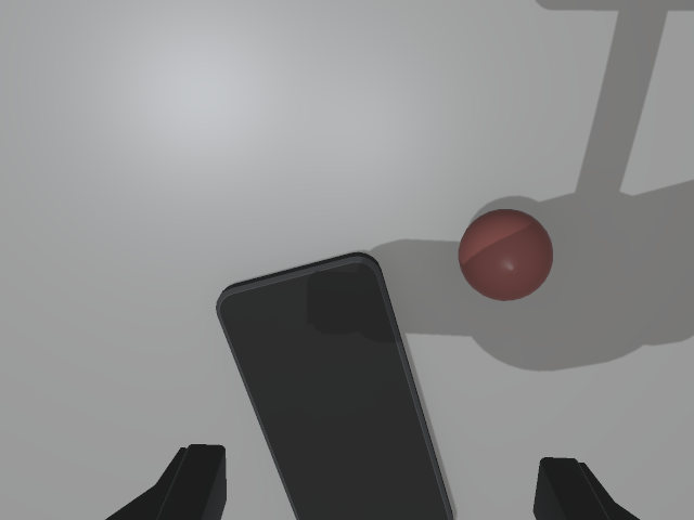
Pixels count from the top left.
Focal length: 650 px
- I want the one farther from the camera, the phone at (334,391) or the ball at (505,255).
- the phone
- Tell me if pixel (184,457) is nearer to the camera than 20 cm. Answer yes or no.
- yes
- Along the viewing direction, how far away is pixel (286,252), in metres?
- approx. 0.256 m
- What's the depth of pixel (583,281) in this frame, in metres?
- approx. 0.254 m
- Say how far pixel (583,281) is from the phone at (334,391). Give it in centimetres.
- approx. 10.9 cm
